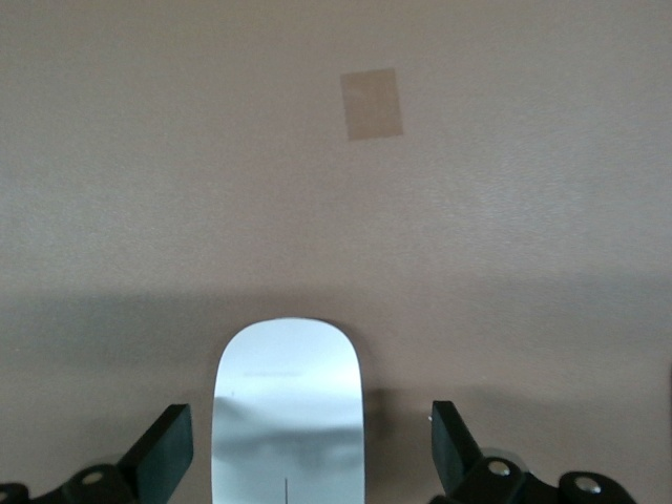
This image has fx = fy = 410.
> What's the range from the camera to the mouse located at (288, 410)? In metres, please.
0.153
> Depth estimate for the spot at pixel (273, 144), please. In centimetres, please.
17.2
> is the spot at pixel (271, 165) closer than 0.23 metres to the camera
yes
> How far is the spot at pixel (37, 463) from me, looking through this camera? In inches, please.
6.7
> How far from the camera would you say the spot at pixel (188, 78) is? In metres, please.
0.173
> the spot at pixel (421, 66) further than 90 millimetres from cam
yes
